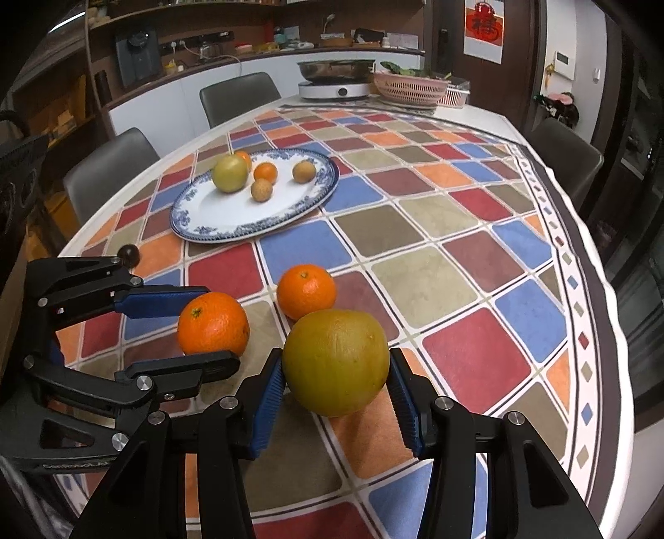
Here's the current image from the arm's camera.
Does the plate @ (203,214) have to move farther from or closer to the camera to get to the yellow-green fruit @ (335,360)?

Closer

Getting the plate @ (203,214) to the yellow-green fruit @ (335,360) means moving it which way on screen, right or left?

Right

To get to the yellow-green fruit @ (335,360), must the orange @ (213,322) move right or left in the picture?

Right

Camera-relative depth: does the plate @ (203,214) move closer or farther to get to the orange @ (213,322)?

Closer

